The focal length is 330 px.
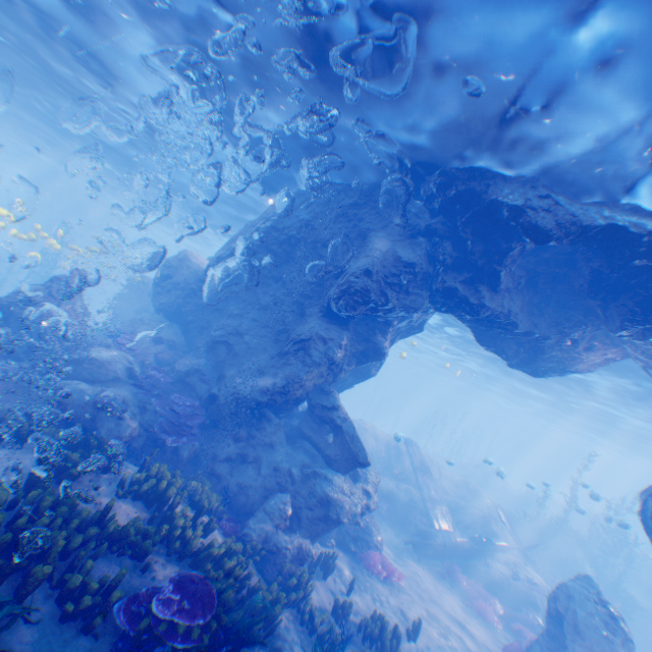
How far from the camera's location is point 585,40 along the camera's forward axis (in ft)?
17.0

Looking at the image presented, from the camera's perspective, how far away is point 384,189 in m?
11.5

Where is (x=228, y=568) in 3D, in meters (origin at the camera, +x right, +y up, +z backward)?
(-2.28, -5.70, -7.65)

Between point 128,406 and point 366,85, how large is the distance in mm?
11507

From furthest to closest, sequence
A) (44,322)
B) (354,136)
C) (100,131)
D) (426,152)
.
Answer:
(100,131)
(44,322)
(354,136)
(426,152)

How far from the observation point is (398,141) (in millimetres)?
9016

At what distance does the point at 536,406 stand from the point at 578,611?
3821 cm

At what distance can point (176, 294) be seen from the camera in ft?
52.8

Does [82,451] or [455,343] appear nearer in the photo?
[82,451]

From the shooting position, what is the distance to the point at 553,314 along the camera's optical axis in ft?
35.4

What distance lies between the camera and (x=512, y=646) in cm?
1160

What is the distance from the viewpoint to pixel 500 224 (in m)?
8.75

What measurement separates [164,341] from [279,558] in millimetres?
10391

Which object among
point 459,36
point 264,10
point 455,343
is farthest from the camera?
point 455,343

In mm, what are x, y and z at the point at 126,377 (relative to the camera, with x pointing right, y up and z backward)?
(-7360, -1901, -12047)

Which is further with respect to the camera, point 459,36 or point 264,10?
point 264,10

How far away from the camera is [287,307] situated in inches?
522

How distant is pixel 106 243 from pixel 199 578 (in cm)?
4569

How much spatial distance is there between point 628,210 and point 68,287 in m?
17.5

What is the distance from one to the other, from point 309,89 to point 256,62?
155 centimetres

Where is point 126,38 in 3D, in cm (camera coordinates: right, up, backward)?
(-614, 887, -1005)

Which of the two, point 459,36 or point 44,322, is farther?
point 44,322

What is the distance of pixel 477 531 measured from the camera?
2008 cm
